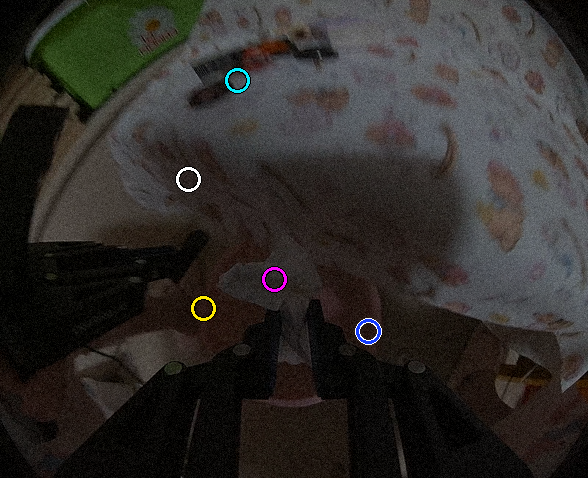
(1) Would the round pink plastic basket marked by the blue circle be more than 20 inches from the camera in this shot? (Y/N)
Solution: N
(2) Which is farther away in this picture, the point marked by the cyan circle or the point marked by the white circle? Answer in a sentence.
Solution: The point marked by the white circle is deeper.
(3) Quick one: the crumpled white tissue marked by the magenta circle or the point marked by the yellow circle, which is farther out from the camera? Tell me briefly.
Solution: Probably the point marked by the yellow circle.
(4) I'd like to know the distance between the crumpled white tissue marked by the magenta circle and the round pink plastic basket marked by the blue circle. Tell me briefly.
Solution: About 7.7 inches apart.
